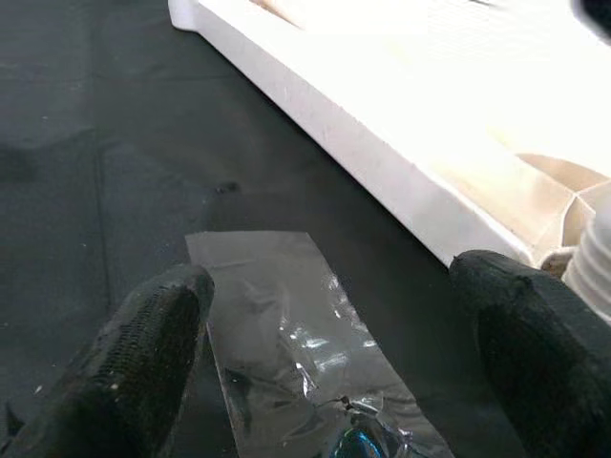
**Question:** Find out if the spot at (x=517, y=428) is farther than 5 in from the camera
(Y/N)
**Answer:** N

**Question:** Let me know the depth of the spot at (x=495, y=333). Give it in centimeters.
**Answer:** approximately 7.9 cm

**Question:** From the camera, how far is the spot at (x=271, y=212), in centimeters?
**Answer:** approximately 19.7 cm

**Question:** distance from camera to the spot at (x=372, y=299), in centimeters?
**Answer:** approximately 16.0 cm

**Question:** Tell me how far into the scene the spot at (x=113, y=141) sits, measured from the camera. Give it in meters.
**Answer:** approximately 0.229 m

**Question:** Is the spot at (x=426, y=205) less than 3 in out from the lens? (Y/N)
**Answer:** N

